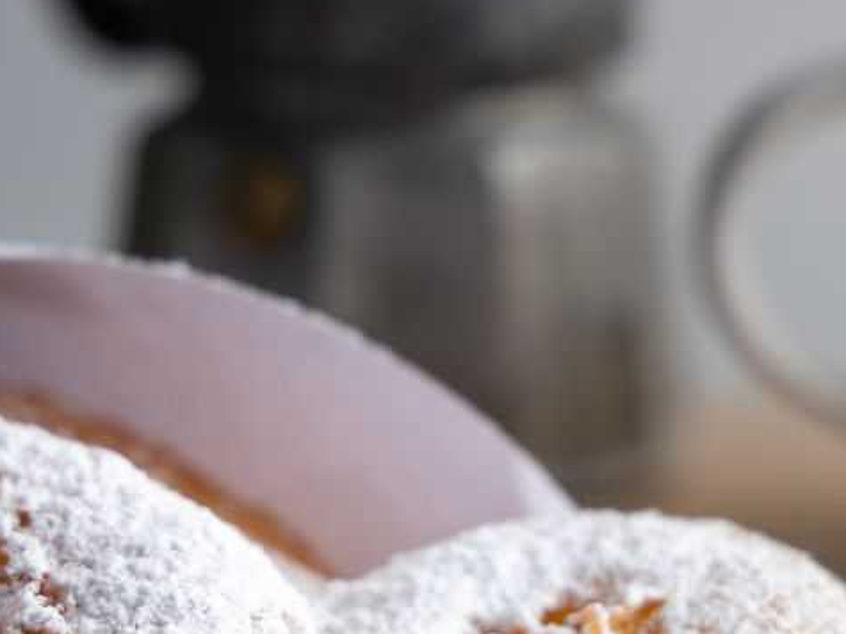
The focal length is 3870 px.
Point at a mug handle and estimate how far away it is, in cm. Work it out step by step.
Pixel: (736, 268)
Edges: (805, 408), (813, 70)
Size in pixels = sqrt((813 - 805)^2 + (408 - 70)^2) = 338 px
Real size: about 4.9 cm
Distance = focal length * real size / size in pixels = 3870 * 4.9 / 338 = 56.1 cm
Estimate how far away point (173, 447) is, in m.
0.489
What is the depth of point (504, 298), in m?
0.578
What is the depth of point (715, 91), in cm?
73.6
